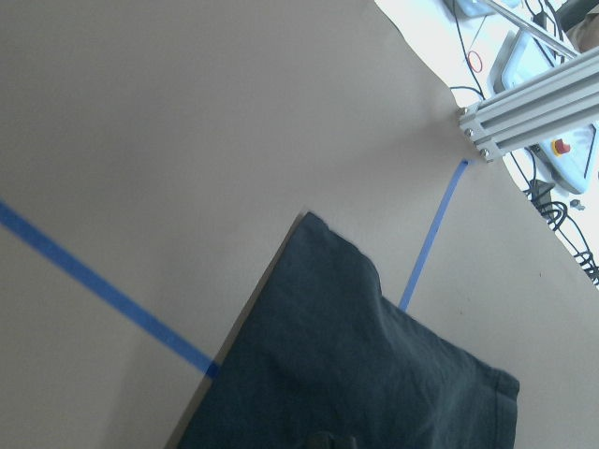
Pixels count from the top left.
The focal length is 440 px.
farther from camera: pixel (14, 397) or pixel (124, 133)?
Pixel (124, 133).
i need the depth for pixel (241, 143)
34.3 cm.
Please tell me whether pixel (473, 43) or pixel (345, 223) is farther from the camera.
Pixel (473, 43).
